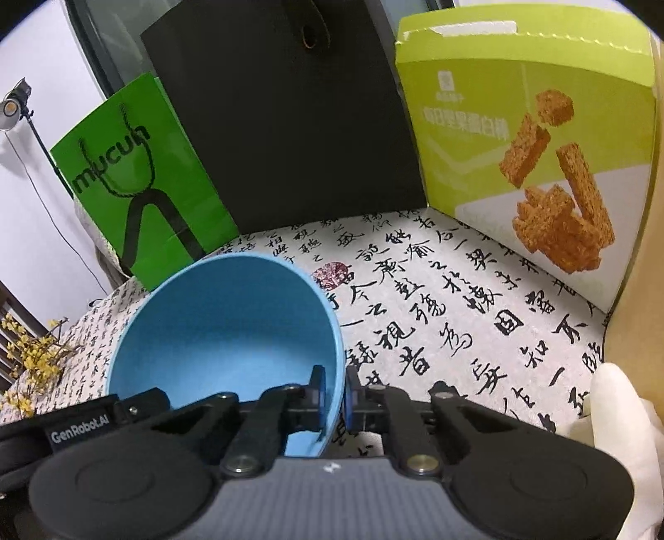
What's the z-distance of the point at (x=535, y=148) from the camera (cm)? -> 15.1 cm.
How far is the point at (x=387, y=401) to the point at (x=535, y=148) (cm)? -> 18.3 cm.
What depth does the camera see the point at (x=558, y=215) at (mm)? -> 164 mm.
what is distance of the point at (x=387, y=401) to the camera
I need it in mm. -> 91 mm.
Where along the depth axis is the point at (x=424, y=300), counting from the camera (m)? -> 0.234 m.
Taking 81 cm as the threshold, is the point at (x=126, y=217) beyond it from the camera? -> No.
